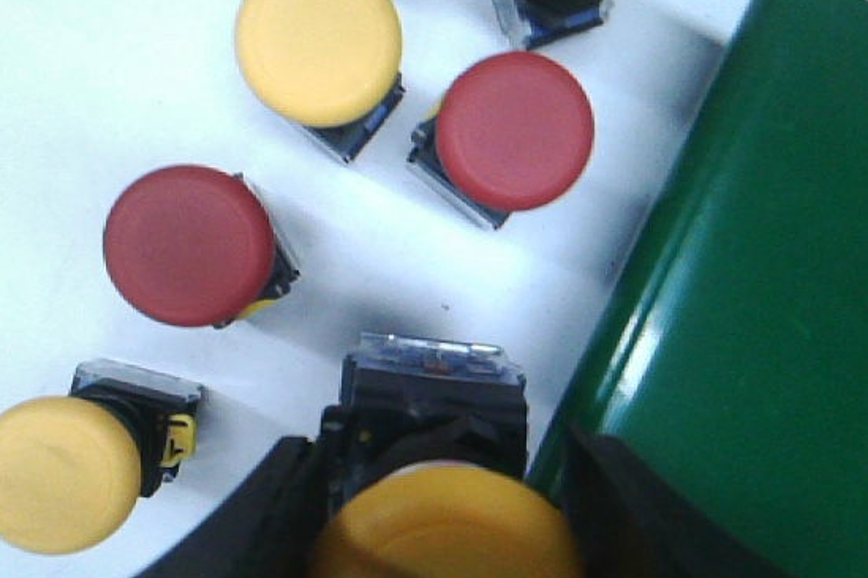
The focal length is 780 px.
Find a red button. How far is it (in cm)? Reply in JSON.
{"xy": [190, 247], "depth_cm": 18.2}
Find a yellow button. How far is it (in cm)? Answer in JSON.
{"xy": [320, 37], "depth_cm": 18.0}
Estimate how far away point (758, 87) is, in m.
0.198
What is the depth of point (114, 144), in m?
0.251
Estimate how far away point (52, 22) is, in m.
0.246
